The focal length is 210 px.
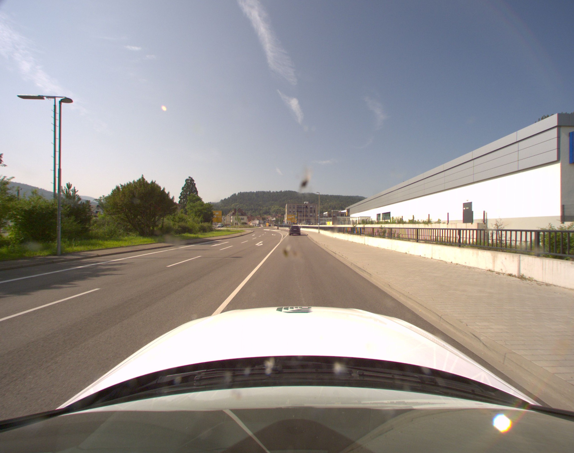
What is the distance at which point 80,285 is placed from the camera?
594cm

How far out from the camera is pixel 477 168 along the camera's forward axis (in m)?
20.0

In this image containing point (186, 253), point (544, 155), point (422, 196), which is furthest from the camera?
point (422, 196)

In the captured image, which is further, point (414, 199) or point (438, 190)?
point (414, 199)

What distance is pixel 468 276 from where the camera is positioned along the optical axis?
19.1 ft

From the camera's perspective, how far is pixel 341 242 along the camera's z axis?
1814cm

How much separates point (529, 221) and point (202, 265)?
72.3 feet

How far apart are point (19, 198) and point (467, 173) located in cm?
3379

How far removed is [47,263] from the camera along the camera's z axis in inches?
375

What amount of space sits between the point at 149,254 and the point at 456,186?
28726 mm

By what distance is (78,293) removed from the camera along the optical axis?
5196 millimetres

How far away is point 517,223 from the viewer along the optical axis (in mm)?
16440

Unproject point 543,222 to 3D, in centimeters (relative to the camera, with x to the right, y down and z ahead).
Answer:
(1718, -19, 1464)

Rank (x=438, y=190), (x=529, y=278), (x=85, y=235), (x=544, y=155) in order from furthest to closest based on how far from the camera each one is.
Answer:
(x=438, y=190)
(x=85, y=235)
(x=544, y=155)
(x=529, y=278)

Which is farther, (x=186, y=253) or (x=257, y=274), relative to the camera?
(x=186, y=253)

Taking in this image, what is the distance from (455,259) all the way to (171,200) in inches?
970

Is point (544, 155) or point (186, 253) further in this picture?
point (544, 155)

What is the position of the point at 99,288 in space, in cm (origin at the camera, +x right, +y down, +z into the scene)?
(-499, 163, 561)

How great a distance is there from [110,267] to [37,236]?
10.0m

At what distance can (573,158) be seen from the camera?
13.4m

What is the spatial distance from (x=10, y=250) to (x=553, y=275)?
20414 millimetres

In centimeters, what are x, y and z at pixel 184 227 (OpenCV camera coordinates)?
(-1461, 33, 2934)

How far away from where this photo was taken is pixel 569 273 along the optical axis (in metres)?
4.76
